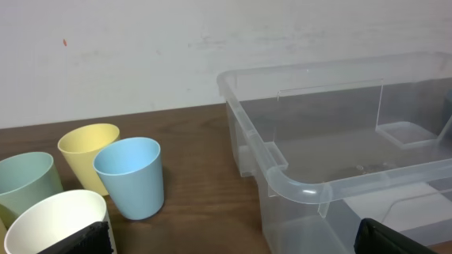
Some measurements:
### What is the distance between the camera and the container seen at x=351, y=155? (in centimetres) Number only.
41.2

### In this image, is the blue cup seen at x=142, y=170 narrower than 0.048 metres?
nope

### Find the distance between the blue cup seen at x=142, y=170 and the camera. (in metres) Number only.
0.280

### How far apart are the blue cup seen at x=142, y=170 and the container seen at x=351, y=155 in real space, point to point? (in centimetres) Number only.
32.1

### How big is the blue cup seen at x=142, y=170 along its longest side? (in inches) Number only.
4.0

